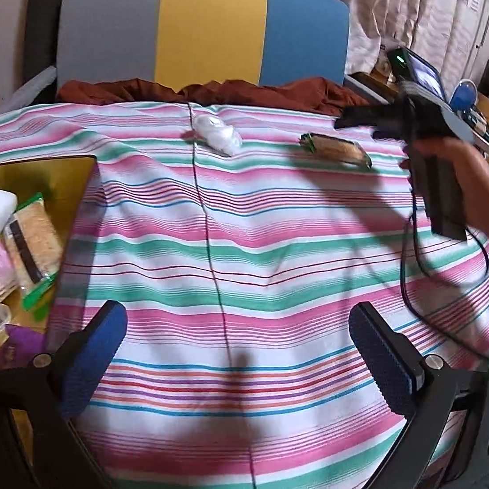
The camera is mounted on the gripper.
Q1. How wide is the white crinkled plastic packet seen at [217, 132] from the gripper's point of view?
A1. About 3.4 cm.

Q2. I want to know how far the tablecloth seen at [239, 246] is from the camera.
A2. 23.2 cm, roughly.

Q3. From the camera's point of view, which is nearer: the gold tray seen at [17, 175] or the rust-red cloth seen at [239, 90]?
A3. The gold tray is closest.

